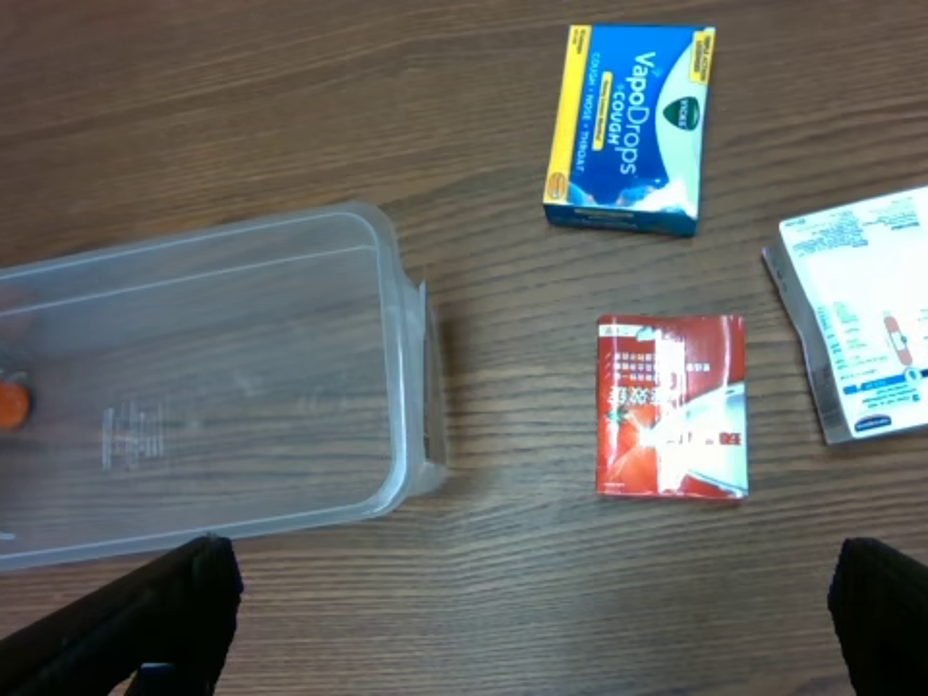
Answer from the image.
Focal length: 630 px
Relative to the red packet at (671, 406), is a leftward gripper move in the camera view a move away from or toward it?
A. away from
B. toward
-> A
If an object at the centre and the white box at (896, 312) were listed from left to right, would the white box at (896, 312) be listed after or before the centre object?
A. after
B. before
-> A
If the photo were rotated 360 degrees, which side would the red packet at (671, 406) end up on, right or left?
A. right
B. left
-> A
